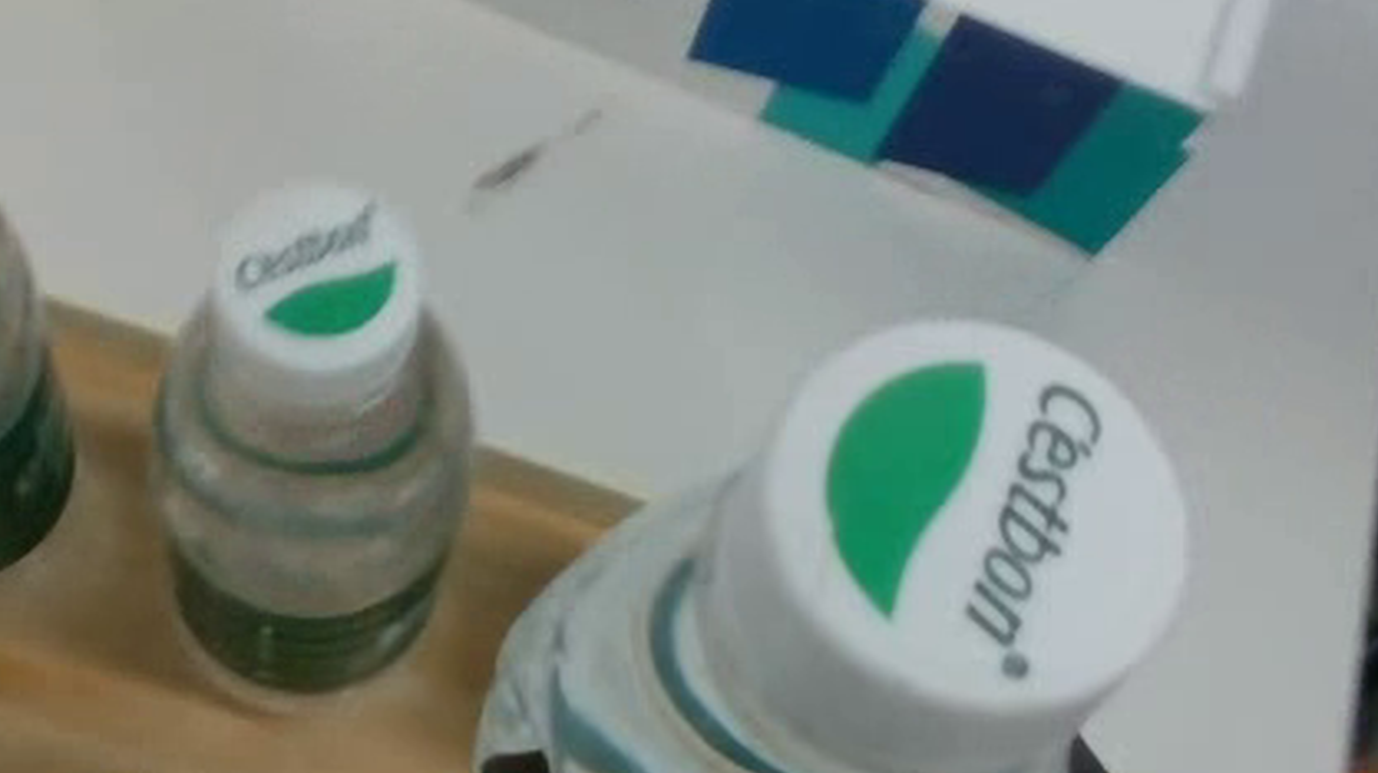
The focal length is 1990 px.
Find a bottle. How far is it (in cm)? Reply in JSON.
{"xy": [312, 414], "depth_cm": 31.9}
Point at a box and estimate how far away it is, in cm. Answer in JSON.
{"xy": [1009, 8], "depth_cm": 47.1}
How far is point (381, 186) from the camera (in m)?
0.52
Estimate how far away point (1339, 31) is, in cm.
57.8
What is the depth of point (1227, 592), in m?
0.53
